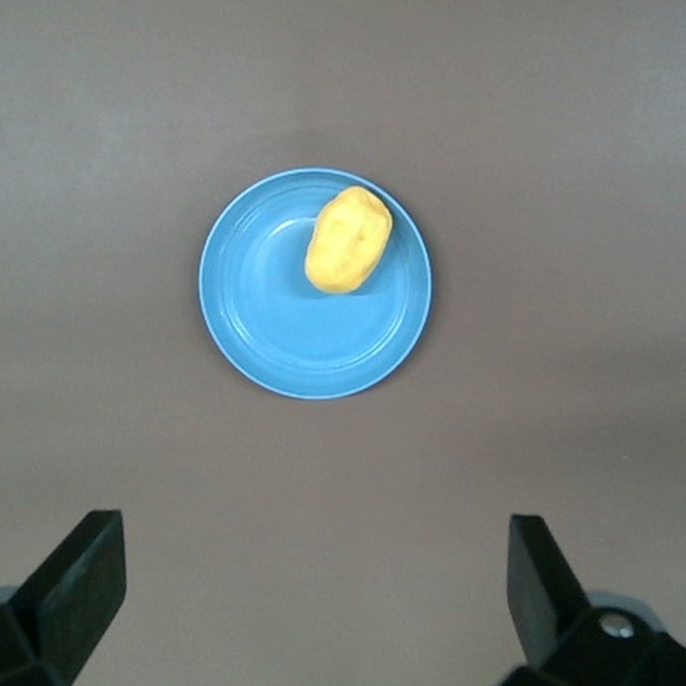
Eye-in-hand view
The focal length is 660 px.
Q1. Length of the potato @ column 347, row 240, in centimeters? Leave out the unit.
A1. 9.2

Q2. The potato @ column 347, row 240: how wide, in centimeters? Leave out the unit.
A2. 5.9

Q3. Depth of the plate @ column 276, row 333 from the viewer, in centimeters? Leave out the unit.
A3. 58.2

